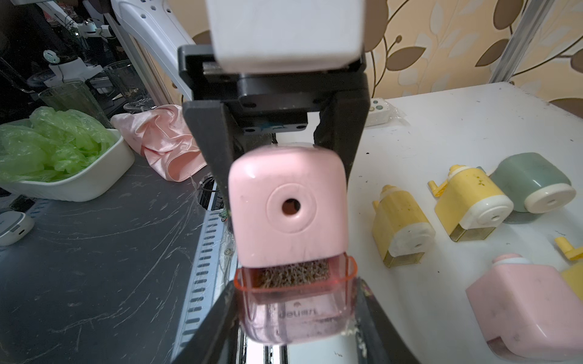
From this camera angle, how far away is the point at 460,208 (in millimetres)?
277

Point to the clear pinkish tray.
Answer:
[293, 311]

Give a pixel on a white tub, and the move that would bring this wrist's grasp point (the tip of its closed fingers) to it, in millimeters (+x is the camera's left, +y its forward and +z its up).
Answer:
[79, 180], offset (410, 289, 48)

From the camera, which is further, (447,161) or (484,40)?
(484,40)

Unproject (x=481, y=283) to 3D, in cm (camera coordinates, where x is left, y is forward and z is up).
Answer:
(-20.3, 22.4, -10.8)

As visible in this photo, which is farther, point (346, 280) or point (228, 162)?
point (228, 162)

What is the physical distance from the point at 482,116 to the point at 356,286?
61.8 cm

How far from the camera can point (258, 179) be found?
3.39 inches

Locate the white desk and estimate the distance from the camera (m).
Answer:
(442, 132), 0.467 m

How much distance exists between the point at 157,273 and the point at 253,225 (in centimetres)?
31.0

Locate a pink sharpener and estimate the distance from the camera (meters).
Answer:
(288,208), 0.091 meters

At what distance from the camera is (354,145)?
123mm

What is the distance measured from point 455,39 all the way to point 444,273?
0.605 meters

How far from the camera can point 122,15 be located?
31.8cm

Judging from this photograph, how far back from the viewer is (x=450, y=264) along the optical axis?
27.5 centimetres

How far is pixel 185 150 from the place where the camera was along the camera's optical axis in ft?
1.475

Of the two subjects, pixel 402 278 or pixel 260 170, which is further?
pixel 402 278

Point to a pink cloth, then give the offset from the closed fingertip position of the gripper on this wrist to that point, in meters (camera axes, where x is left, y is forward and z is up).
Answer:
(161, 142), offset (0.317, 0.381, 0.130)

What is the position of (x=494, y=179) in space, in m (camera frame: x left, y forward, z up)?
(-0.301, 0.310, -0.002)

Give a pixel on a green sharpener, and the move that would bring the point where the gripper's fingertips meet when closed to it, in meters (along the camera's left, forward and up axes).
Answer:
[533,186], offset (-0.307, 0.170, 0.041)

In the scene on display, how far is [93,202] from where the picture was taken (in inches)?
16.41

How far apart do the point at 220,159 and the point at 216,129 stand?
0.016 m

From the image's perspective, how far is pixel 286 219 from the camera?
0.290 ft
